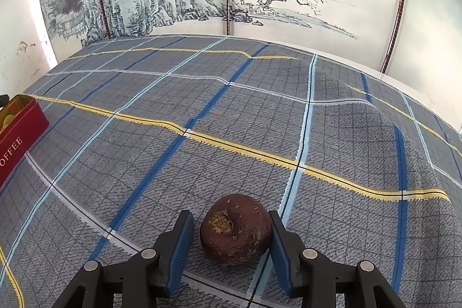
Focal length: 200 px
(1) What width must the gripper clear to close on the dark brown round fruit at (236, 228) in mm? Roughly is fine. Reply in plain English.
Solution: Something like 36 mm.
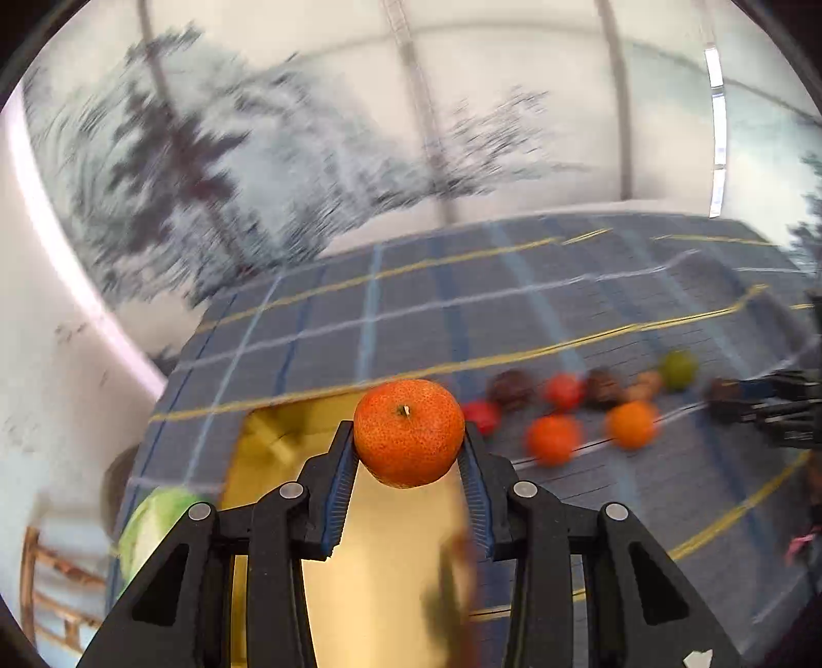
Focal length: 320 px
(2) What width must the gripper clear to close on the orange at (409, 425) in mm? Roughly is fine. Reply in plain English.
Solution: Something like 36 mm.
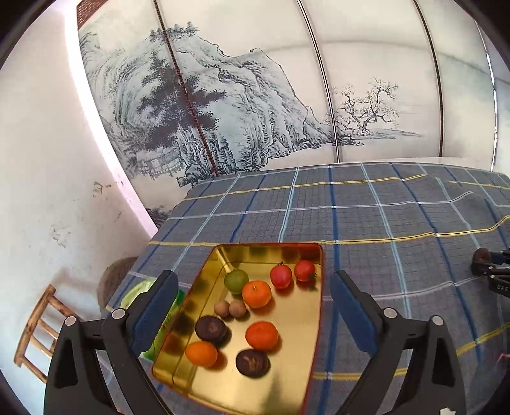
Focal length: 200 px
(3) What width must the gripper clear to close on the round red tomato at (280, 274) in mm? Roughly is fine. Reply in plain English.
Solution: Something like 32 mm.
